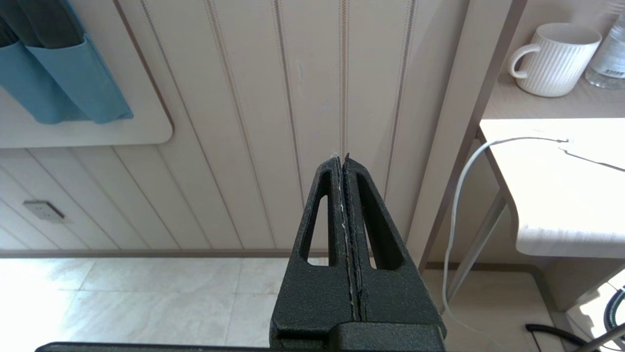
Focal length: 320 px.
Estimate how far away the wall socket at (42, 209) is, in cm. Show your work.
Actual size ~ 10.0 cm
Edge pixels: (32, 200), (58, 222)
Size in pixels = sqrt((58 - 32)**2 + (222 - 200)**2) = 34 px
Depth = focal length * actual size / size in pixels = 320 * 10.0 / 34 = 94.1 cm
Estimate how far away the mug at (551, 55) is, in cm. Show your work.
Actual size ~ 9.2 cm
Edge pixels: (531, 43), (581, 73)
Size in pixels = sqrt((581 - 531)**2 + (73 - 43)**2) = 58 px
Depth = focal length * actual size / size in pixels = 320 * 9.2 / 58 = 50.8 cm
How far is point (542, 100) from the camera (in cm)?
53.4
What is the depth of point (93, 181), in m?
0.881
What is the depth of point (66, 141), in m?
0.764
